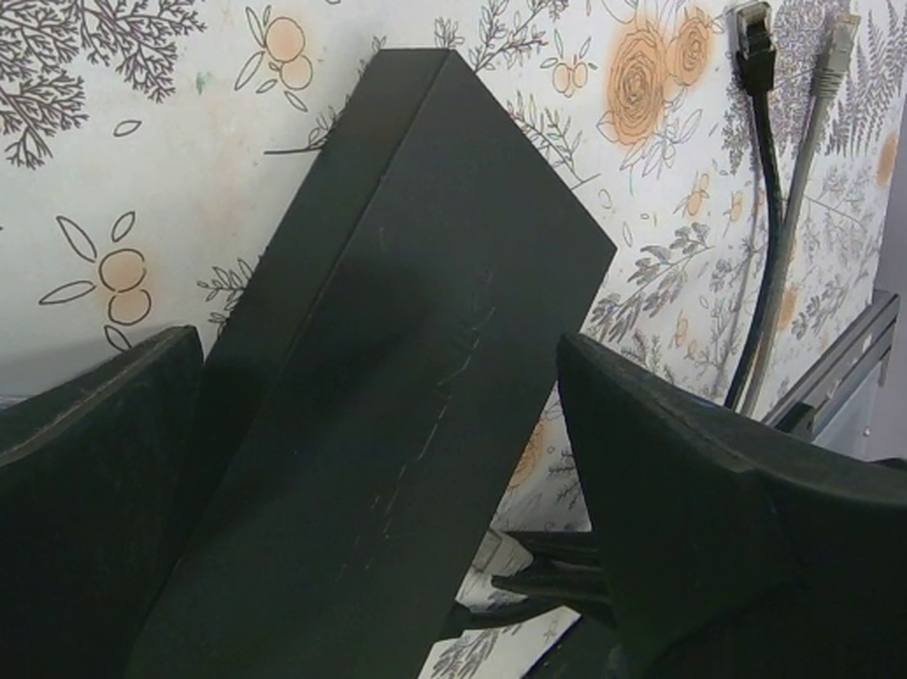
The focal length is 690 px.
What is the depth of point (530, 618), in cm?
27.3
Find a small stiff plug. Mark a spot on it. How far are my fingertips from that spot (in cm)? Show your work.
Where the fingertips would meet: pixel (374, 347), depth ≈ 14.9 cm
Small stiff plug: pixel (755, 57), depth ≈ 29.3 cm
Forward = object depth - fingertip depth = 29.3 - 14.9 = 14.4 cm
Right of the fingertips ≈ 16.2 cm
Down from the fingertips ≈ -10.7 cm
Straight-line distance = √(forward² + right² + down²) = √(14.4² + 16.2² + (-10.7)²) = 24.2 cm
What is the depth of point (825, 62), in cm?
36.4
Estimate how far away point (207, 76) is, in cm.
14.2
